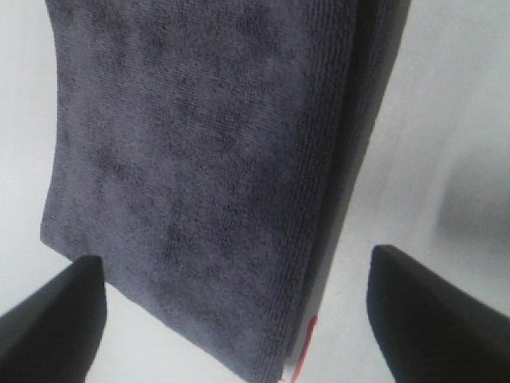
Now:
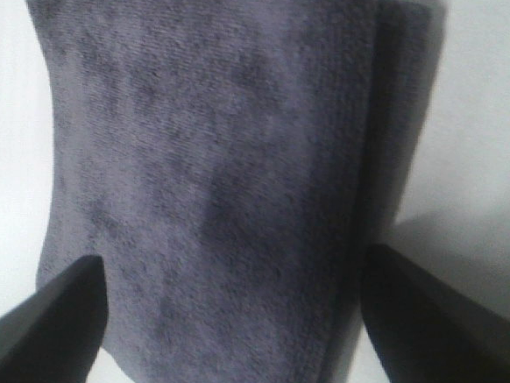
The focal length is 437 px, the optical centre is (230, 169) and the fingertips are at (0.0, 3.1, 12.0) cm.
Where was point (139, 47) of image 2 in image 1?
[150, 4]
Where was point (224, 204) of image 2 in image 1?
[227, 138]
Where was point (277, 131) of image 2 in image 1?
[275, 70]
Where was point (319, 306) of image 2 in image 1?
[308, 210]
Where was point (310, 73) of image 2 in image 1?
[308, 17]
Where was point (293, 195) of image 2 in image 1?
[288, 122]
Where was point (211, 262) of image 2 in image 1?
[214, 189]
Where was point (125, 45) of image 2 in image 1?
[136, 3]
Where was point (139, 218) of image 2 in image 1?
[147, 159]
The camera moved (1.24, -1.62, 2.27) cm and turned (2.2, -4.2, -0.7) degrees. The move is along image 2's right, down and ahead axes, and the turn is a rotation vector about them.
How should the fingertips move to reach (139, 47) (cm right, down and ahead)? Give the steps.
Match in image 1: (150, 4)
Lens distortion: small
Corrected for the turn = (150, 4) rotated by (-2.2, 4.2, 0.7) degrees = (185, 24)
Parallax in x = 185 - 139 = 46 px
Pixels from centre = 185 - 230 = -45 px
Depth = (focal length * move right - pixels from centre * move ahead) / parallax = (437 * 1.24 - (-45) * 2.27) / 46 = (541.88 - (-102.15)) / 46 = 644.03 / 46 = 14.0 cm
Right of the camera = (x - centre x) * depth / focal length = (139 - 230) * 14.0 / 437 = -2.9 cm
Down from the camera = (y - centre y) * depth / focal length = (47 - 169) * 14.0 / 437 = -3.9 cm
From the fingertips = (right, down, depth) - fingertips = (-2.9, -3.9, 14.0) - (0.0, 3.1, 12.0) = (-2.9, -7.0, 2.0) cm
If I closed now, would that point be between the fingertips? no
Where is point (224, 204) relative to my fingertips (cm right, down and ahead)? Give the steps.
Match in image 1: (227, 138)
Lens distortion: small
Corrected for the turn = (227, 138) rotated by (-2.2, 4.2, 0.7) degrees = (259, 155)
Parallax in y = 155 - 204 = -49 px
Pixels from centre = 155 - 169 = -14 px
Depth = (focal length * move down - pixels from centre * move ahead) / parallax = (437 * (-1.62) - (-14) * 2.27) / (-49) = (-707.94 - (-31.78)) / (-49) = -676.16 / (-49) = 13.8 cm
Right of the camera = (x - centre x) * depth / focal length = (224 - 230) * 13.8 / 437 = -0.2 cm
Down from the camera = (y - centre y) * depth / focal length = (204 - 169) * 13.8 / 437 = 1.1 cm
From the fingertips = (right, down, depth) - fingertips = (-0.2, 1.1, 13.8) - (0.0, 3.1, 12.0) = (-0.2, -2.0, 1.8) cm
If I closed now, would that point be between the fingertips? no
